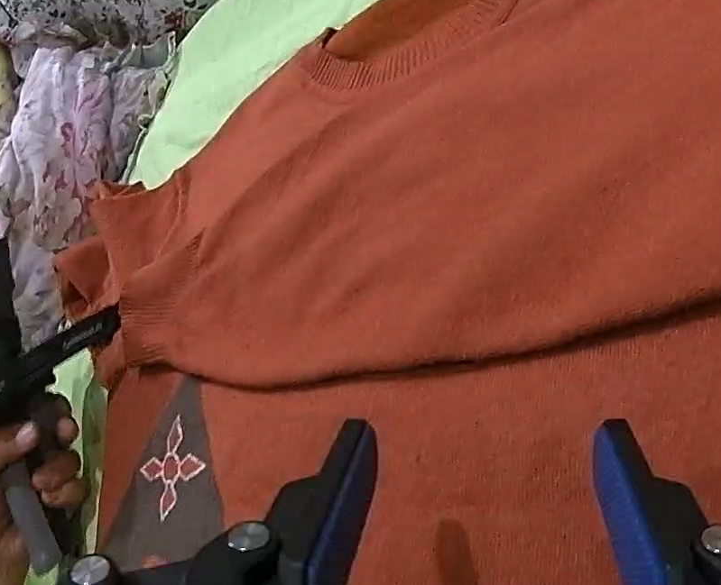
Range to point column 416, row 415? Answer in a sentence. The camera sees point column 416, row 415 at a depth of 18.8 centimeters.
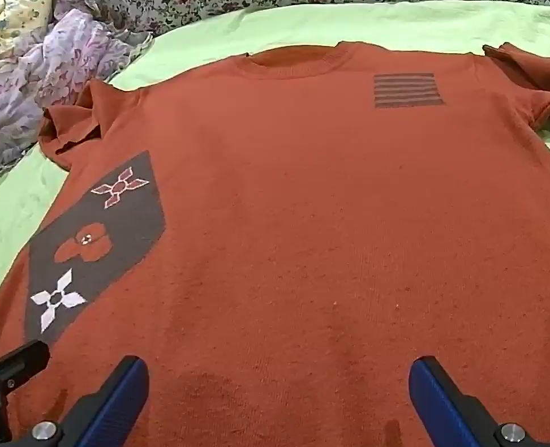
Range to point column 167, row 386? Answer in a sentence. The camera sees point column 167, row 386 at a depth of 13.9 centimeters.
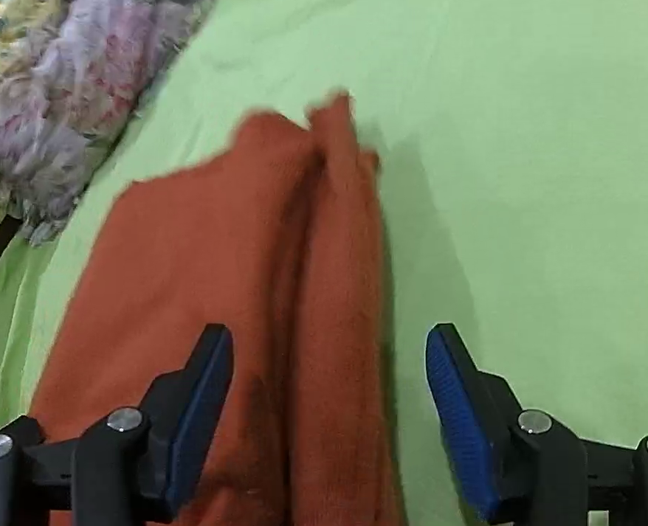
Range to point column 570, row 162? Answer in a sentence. The camera sees point column 570, row 162 at a depth of 16.5 centimeters.
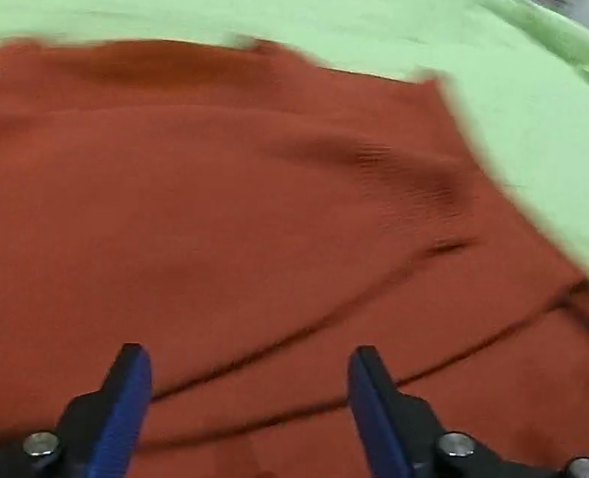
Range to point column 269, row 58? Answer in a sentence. The camera sees point column 269, row 58 at a depth of 31.5 centimeters.
